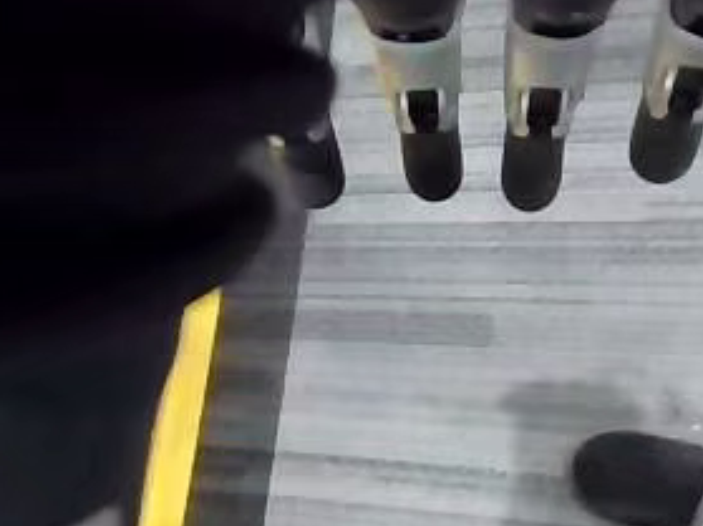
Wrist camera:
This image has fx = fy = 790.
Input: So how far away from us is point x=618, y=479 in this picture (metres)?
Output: 0.541 m.
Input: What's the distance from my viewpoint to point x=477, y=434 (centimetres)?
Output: 58.8 cm.
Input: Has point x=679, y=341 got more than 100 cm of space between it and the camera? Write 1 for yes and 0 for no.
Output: 0
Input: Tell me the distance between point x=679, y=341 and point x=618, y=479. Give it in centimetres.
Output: 10.9 cm.
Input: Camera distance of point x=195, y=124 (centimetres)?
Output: 6.4 cm.
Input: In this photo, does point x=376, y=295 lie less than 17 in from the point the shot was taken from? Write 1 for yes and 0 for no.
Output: 0
